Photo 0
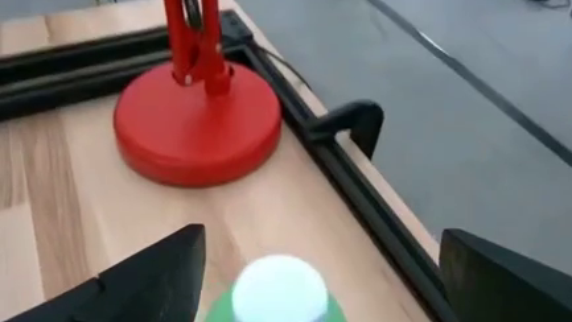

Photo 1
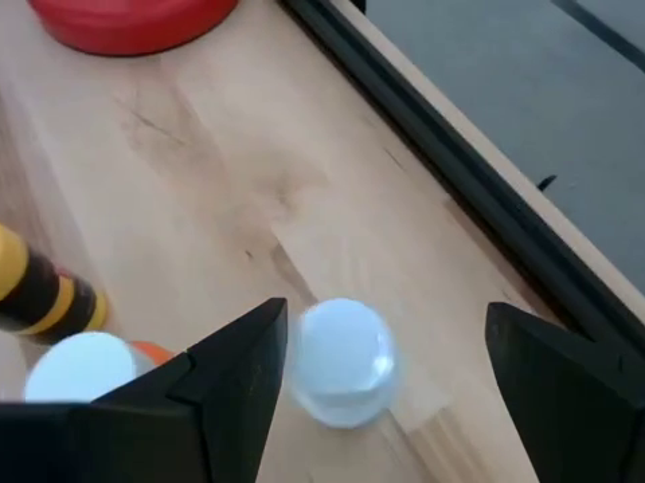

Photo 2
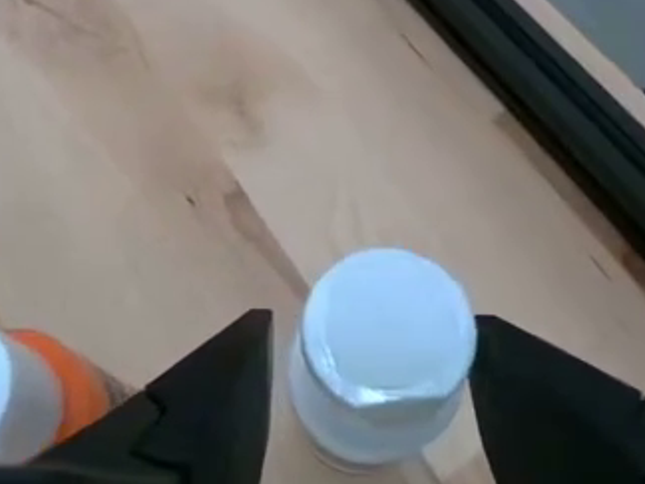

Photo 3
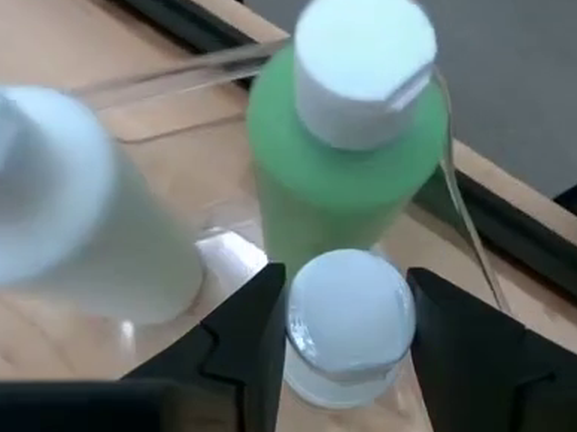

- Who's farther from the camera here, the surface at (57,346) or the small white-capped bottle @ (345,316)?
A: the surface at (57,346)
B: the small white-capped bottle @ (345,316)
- A
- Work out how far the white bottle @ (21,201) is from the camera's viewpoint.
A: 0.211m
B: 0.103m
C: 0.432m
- B
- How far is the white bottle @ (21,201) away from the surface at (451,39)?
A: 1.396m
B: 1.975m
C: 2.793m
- A
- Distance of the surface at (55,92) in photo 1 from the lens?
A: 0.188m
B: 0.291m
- B
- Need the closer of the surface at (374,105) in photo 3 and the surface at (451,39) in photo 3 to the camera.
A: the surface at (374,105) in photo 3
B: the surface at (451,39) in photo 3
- A
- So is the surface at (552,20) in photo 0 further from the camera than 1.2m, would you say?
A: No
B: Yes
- B
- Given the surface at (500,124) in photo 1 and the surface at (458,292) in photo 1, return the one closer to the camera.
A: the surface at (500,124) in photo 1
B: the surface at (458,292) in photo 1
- B
